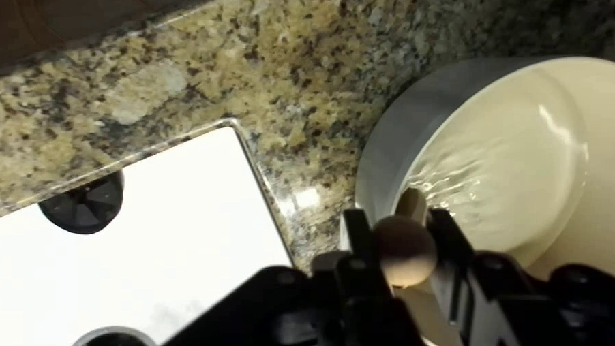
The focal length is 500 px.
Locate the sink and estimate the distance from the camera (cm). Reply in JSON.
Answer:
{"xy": [198, 231], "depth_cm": 59.2}

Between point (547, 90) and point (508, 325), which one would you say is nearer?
point (508, 325)

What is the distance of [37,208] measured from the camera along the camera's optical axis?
0.537 metres

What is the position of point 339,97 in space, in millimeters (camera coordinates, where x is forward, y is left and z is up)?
(413, -26, 62)

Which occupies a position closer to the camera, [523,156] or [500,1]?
[500,1]

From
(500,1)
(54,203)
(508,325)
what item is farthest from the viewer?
(54,203)

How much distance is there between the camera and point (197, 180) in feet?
1.871

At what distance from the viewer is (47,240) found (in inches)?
21.79

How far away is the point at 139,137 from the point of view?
0.384 m

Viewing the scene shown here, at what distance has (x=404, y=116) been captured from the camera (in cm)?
37.8

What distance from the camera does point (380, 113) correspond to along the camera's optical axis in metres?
0.426

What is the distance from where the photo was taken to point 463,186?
0.461 metres

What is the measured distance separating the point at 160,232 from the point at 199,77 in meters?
0.262

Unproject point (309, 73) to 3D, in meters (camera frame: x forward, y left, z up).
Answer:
(0.400, -0.002, 0.078)

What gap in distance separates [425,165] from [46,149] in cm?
30.6

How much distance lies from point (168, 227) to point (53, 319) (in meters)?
0.181

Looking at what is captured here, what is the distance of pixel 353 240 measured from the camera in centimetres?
14.5

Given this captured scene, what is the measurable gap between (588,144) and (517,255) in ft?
0.405
